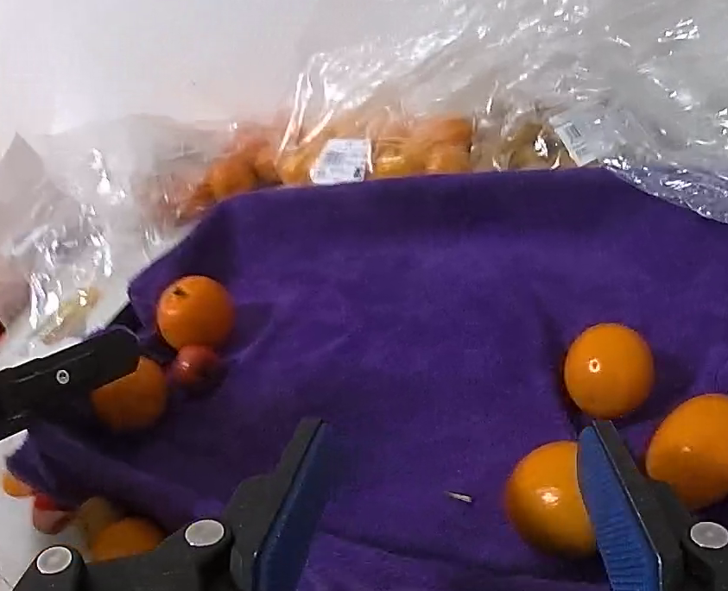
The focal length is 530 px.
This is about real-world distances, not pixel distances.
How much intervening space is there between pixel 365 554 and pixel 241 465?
97 mm

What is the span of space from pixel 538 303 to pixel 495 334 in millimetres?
25

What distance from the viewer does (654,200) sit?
0.697ft

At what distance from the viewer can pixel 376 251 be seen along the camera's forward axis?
30.4cm

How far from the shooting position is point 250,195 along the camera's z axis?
1.146 ft

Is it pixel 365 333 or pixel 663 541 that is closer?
pixel 663 541

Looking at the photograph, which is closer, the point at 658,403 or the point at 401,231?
the point at 658,403

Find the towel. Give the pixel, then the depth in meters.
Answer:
[444,268], 0.270 meters

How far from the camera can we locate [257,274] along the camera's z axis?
0.328 metres

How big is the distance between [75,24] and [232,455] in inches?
24.31

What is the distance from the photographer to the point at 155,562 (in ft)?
0.236

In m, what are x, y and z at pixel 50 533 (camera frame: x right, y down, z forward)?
(-0.162, 0.116, 0.214)

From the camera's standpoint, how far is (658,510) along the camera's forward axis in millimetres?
73

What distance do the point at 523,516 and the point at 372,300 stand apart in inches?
6.06

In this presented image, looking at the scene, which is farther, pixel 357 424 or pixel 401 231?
pixel 401 231

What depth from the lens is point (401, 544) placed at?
0.160m

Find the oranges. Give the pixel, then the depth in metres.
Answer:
[195,311], 0.264 metres

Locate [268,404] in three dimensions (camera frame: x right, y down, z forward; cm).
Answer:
(-4.4, 4.8, 23.4)

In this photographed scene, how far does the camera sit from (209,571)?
72 millimetres
